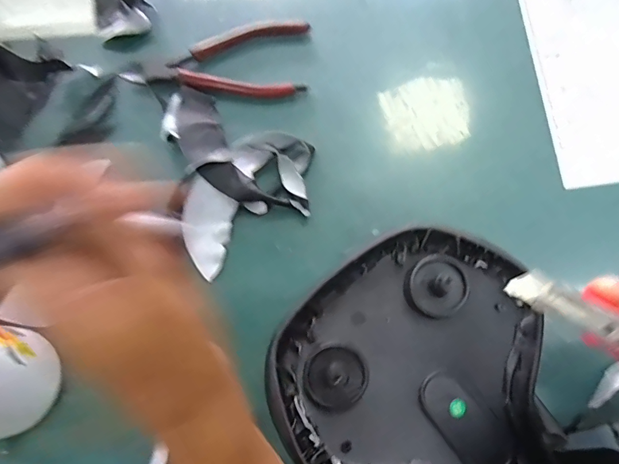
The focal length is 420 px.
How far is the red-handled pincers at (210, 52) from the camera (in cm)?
35.7
